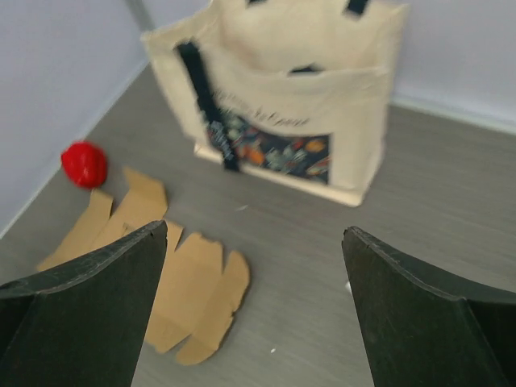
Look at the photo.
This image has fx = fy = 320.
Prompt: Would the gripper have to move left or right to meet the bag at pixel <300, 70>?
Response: I'd say right.

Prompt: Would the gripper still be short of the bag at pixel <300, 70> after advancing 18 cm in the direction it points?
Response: Yes

